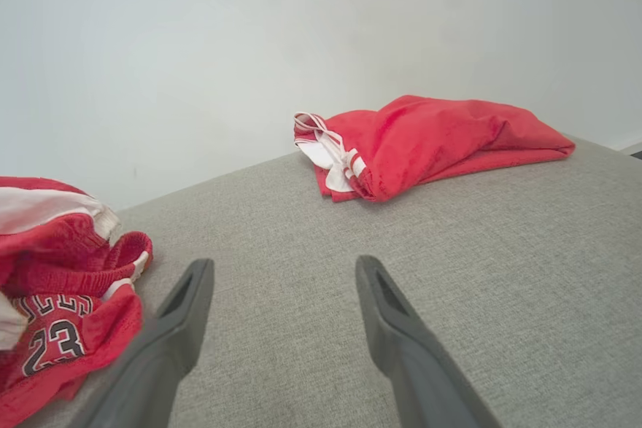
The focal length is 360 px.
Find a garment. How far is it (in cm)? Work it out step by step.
Position in the image: (424, 141)
Opposite edges: (312, 161), (545, 124)
Apparent size = sqrt((545 - 312)^2 + (161 - 124)^2) = 236 px
Actual size: about 19.7 cm
Distance = focal length * actual size / apparent size = 360 * 19.7 / 236 = 30.1 cm
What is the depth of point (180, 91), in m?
0.53
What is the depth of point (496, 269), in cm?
20.4
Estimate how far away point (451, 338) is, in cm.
17.8
